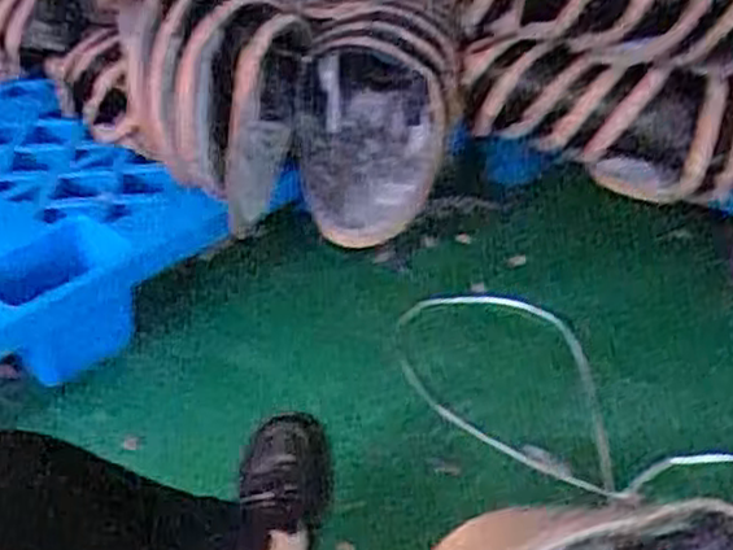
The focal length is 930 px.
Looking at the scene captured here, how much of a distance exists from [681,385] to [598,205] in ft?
0.76

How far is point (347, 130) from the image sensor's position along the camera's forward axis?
3.686 ft

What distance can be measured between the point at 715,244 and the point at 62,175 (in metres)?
0.80

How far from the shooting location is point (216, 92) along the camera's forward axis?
1.09 meters

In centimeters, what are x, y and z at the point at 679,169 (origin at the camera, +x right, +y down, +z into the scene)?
(34.9, -11.8, 105.0)

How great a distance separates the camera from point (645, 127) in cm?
106.5

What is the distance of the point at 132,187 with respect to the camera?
1159 millimetres

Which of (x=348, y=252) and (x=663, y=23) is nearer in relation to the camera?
(x=663, y=23)

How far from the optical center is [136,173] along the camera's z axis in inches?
46.15

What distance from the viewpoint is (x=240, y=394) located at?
1.10m

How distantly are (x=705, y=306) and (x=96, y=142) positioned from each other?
0.80m

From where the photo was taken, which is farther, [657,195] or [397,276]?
[397,276]

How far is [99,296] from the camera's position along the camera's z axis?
1027mm

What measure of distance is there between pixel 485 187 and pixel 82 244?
0.51 meters

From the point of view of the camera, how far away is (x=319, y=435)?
798mm

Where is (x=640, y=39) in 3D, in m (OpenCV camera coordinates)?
(0.300, -0.258, 1.031)

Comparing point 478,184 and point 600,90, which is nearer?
point 600,90

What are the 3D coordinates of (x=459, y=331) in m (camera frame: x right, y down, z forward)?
(0.111, 0.067, 1.116)

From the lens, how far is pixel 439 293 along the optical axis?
1.15 meters

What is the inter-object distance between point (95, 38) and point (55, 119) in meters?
0.14

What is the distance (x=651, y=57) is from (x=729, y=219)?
20.1 cm
